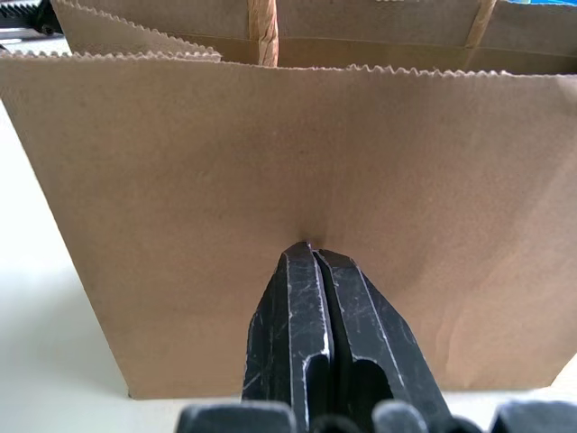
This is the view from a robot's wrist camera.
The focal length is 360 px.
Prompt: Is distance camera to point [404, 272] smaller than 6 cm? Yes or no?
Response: no

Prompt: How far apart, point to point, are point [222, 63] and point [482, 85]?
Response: 5.7 cm

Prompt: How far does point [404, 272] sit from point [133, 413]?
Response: 12.6 cm

